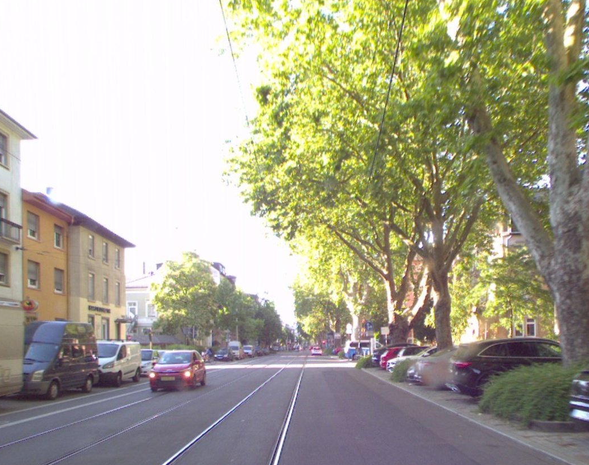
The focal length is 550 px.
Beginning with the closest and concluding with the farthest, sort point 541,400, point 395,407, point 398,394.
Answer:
1. point 541,400
2. point 395,407
3. point 398,394

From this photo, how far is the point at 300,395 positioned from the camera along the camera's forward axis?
16.6 meters

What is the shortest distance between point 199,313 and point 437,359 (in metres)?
53.9

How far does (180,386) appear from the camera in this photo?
1947cm

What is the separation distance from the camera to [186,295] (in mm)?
68990

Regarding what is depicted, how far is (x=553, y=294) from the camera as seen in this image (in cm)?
1166

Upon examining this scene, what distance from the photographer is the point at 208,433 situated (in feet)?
30.9

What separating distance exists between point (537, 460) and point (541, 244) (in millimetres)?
6555

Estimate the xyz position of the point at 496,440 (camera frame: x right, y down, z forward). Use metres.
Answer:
(3.35, 3.40, 8.56)

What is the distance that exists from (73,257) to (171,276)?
3258 centimetres

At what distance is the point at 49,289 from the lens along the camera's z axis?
3352 centimetres

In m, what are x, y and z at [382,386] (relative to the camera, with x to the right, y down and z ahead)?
(3.44, 5.99, 20.75)

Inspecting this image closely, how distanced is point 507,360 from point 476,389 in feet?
3.37

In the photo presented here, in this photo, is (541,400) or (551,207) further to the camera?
(551,207)

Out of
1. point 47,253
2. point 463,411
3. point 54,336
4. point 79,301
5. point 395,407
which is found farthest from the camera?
point 79,301

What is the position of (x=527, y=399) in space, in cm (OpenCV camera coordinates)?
(438, 309, 983)

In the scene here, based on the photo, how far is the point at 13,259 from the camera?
2991cm

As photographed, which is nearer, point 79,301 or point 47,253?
point 47,253

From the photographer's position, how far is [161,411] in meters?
12.9

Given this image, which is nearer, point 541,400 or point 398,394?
point 541,400

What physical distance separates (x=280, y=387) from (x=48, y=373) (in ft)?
26.5

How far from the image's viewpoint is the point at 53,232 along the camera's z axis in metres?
35.3

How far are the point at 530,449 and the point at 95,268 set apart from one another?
117ft
